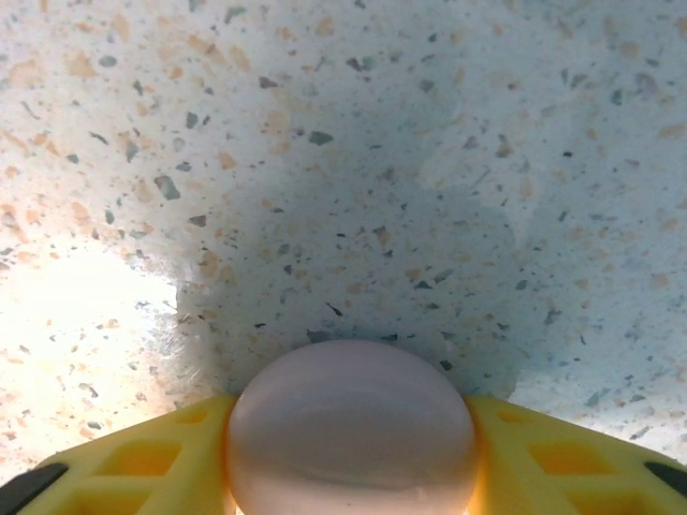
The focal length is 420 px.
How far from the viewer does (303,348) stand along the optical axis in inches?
3.26

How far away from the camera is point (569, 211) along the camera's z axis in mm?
74

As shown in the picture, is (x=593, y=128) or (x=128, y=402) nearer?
(x=593, y=128)

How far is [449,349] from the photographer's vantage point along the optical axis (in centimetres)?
8.7

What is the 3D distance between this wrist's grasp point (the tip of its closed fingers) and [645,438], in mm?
68

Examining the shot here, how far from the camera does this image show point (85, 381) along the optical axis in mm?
91

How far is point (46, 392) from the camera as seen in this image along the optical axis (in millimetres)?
93

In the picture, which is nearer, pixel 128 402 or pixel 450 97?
pixel 450 97

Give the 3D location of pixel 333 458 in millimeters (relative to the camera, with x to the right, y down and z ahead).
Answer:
(-2, 34, 73)

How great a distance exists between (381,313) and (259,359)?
28mm

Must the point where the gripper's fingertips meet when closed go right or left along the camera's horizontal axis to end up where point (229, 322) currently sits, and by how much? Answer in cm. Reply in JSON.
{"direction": "left", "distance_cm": 2.5}

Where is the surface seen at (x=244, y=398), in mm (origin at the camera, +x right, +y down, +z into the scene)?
(-19, 26, 79)

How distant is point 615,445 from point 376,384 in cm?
4.0

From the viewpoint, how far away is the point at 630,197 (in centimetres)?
7.3

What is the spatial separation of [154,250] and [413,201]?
0.049 m

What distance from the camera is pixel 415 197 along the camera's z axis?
7.4 centimetres

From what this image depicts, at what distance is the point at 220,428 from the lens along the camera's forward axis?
7.6 cm

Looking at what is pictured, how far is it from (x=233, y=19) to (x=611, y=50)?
5.8 cm

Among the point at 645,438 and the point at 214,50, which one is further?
the point at 645,438

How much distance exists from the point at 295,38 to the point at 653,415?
0.352 feet

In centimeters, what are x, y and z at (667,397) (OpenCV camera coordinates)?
(7.1, 3.0, 9.1)

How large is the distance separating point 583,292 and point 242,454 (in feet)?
0.232

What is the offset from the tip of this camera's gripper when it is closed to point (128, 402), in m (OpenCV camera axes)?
(-0.050, -0.003, 0.001)

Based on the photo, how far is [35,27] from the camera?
6.4cm
